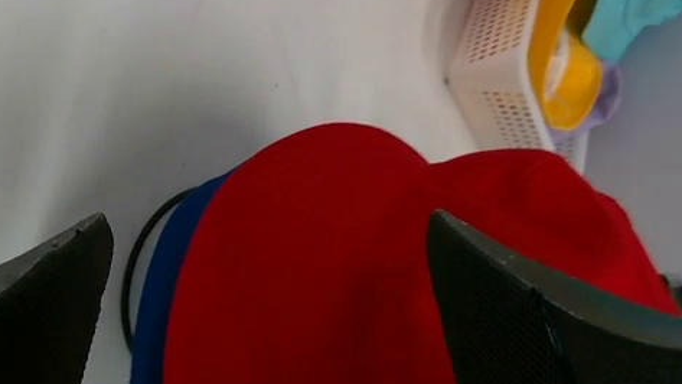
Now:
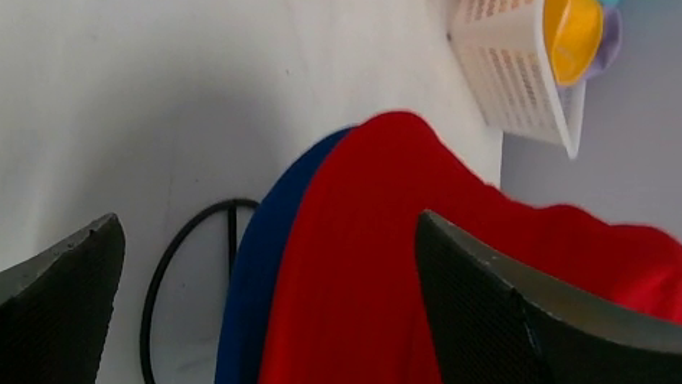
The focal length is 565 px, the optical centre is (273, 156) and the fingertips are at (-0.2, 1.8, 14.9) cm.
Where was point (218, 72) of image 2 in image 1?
[212, 82]
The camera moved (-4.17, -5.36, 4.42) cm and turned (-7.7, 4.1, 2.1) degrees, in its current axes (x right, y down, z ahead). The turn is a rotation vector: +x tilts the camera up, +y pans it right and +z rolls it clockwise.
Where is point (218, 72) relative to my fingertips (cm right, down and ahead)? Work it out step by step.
Same point in image 1: (212, 82)
Lens distortion: small
Without the rotation = (212, 82) rotated by (7.7, -4.1, -2.1) degrees = (164, 5)
Shift in y = 5 - 72 = -67 px
Pixels from centre = 5 - 156 = -151 px
Depth = (focal length * move down - pixels from centre * move ahead) / shift = (565 * (-5.36) - (-151) * 4.42) / (-67) = (-3028.4 - (-667.42)) / (-67) = -2360.98 / (-67) = 35.2 cm
Right of the camera = (x - centre x) * depth / focal length = (218 - 273) * 35.2 / 565 = -3.4 cm
Down from the camera = (y - centre y) * depth / focal length = (72 - 156) * 35.2 / 565 = -5.2 cm
Offset = (right, down, depth) - fingertips = (-3.4, -5.2, 35.2) - (-0.2, 1.8, 14.9) = (-3.2, -7.0, 20.3) cm
Between the fingers? no
